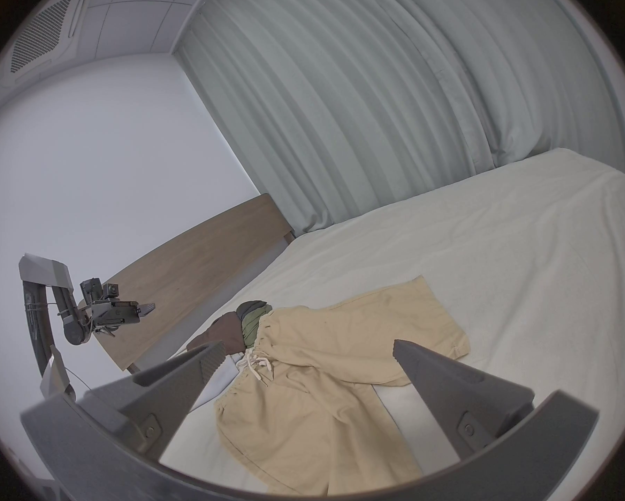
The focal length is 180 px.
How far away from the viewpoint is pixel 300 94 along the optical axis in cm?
92.7

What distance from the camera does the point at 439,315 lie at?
0.266m

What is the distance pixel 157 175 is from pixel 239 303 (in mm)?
1017

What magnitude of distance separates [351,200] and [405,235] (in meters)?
0.673

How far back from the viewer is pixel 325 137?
3.377 ft

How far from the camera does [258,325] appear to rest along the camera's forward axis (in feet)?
1.776

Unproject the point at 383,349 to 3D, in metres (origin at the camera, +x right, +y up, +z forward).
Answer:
(0.116, -0.160, 0.261)

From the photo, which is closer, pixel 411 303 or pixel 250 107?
pixel 411 303

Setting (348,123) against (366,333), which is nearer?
(366,333)

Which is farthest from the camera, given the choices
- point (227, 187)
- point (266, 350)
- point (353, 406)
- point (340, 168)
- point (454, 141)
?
point (227, 187)

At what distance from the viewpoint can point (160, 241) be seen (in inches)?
34.71

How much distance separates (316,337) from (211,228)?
1047 millimetres

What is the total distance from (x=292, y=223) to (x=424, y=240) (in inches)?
43.26

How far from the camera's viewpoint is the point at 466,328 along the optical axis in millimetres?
217

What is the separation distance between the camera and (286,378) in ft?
1.007

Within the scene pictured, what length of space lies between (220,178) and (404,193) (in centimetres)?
131.8

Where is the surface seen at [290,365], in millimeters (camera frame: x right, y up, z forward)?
(-45, -237, 333)

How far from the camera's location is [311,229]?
1456 millimetres

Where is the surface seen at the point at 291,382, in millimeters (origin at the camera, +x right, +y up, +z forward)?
(-39, -250, 297)

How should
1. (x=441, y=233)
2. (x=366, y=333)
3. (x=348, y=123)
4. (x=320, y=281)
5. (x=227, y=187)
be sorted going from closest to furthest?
(x=366, y=333) → (x=441, y=233) → (x=320, y=281) → (x=348, y=123) → (x=227, y=187)

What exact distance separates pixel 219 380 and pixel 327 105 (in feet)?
4.582

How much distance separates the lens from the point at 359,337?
303 millimetres

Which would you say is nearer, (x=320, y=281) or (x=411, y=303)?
(x=411, y=303)
